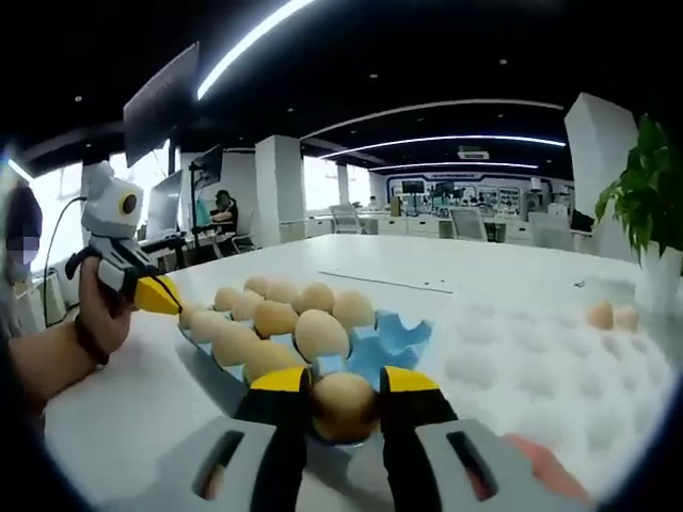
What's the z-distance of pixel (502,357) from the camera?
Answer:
Around 0.124 meters.
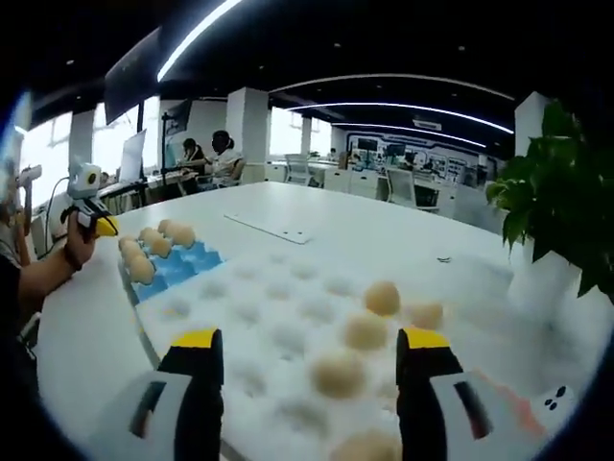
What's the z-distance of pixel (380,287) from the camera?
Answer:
Around 0.200 meters.
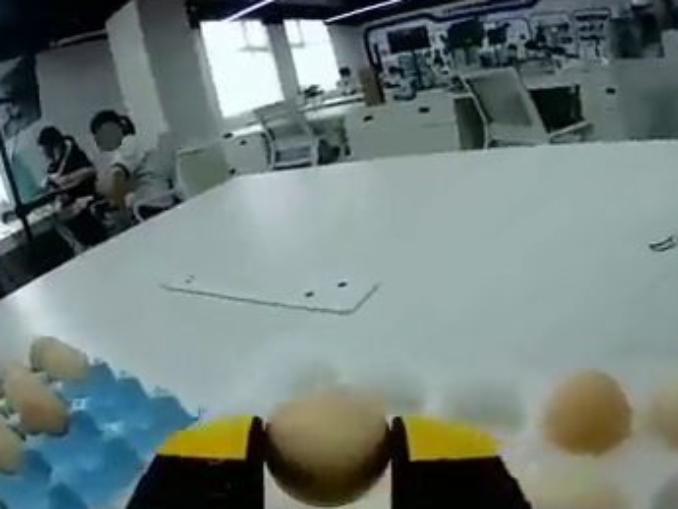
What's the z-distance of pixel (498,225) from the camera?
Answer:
Around 0.458 meters.
